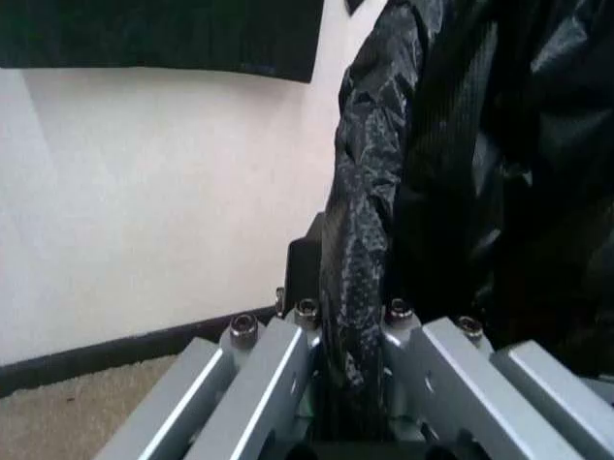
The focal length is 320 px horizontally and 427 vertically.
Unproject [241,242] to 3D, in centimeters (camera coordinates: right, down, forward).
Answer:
(-11.0, 1.6, 52.7)

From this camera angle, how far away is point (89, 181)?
15.20 inches

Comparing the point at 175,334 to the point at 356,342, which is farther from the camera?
the point at 175,334

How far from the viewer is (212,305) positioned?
1.889 feet

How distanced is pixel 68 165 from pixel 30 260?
12.5cm

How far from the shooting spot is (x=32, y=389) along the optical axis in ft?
1.658

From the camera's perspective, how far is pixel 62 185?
1.235ft

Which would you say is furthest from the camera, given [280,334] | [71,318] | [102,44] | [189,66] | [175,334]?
[175,334]

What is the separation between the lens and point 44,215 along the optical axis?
0.386 m

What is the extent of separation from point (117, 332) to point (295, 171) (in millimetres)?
360

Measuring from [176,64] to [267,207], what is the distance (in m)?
0.216

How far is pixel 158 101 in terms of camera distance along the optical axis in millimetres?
371

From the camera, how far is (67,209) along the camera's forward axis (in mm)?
393

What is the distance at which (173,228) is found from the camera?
1.520ft

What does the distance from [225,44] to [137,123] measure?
130 millimetres

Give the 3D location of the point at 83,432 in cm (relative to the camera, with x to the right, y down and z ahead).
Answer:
(-35.0, 23.8, 48.6)

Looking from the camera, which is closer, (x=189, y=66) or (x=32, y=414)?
(x=189, y=66)
